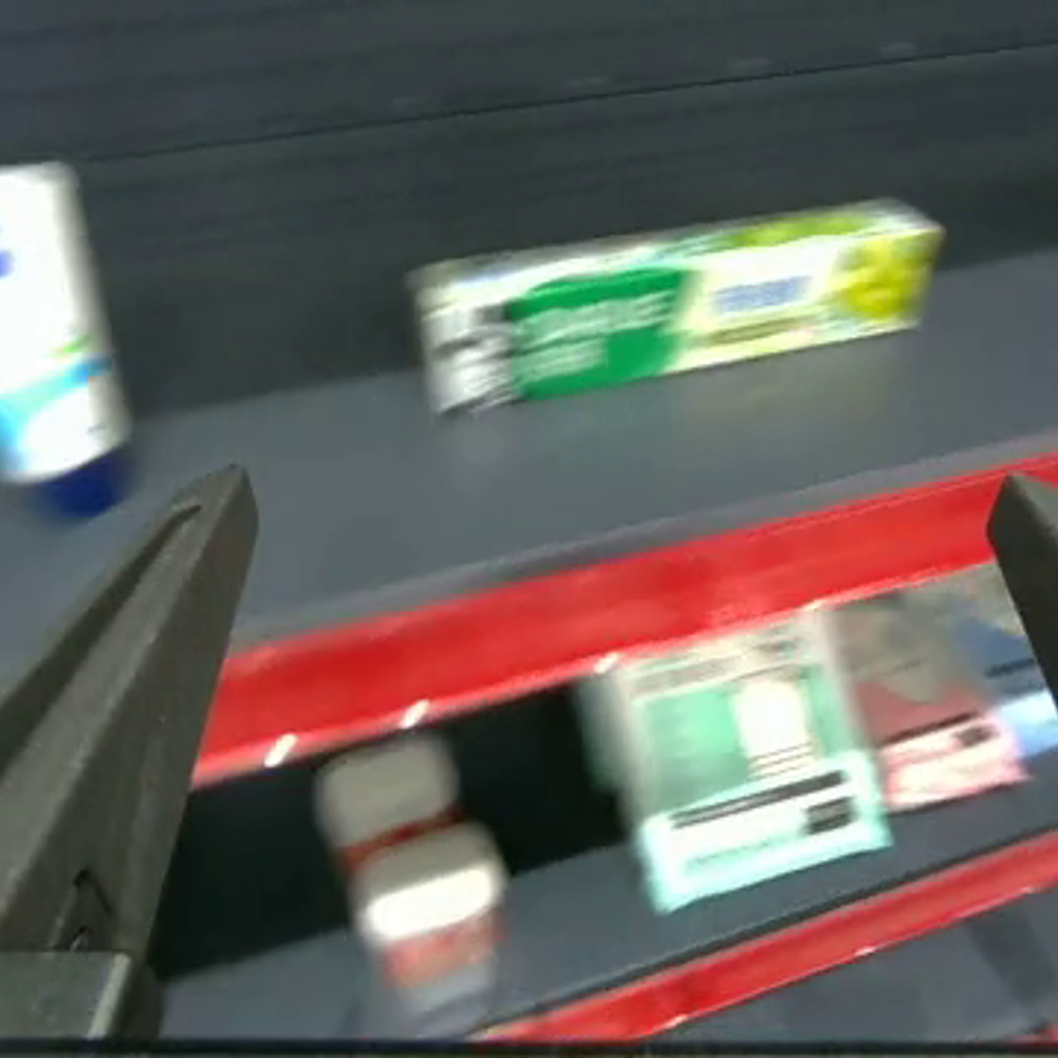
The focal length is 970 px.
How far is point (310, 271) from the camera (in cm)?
53.3
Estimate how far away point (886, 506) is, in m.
0.382
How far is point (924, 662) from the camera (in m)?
0.808
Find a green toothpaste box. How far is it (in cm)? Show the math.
Pixel: (601, 312)
Edge pixels: (672, 234), (693, 368)
Size in the image = √((693 − 672)² + (368 − 234)²) = 136 px
True size ≈ 5.9 cm
Distance from the camera = focal length × true size ÷ size in the image = 970 × 5.9 ÷ 136 = 42.1 cm
